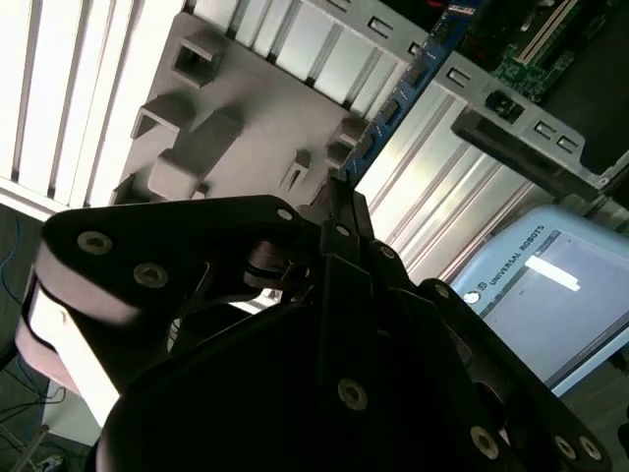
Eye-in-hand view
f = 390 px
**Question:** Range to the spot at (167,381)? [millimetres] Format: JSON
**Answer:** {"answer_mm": 61}

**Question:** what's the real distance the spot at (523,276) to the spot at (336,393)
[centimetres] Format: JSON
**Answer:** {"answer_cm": 40.6}

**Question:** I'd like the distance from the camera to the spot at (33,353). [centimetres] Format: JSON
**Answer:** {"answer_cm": 8.7}

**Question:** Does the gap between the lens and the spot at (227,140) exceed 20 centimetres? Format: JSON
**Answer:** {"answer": true}

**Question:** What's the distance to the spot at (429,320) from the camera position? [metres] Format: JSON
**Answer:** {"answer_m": 0.096}

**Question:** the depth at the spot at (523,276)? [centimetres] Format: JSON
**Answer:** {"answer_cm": 40.8}

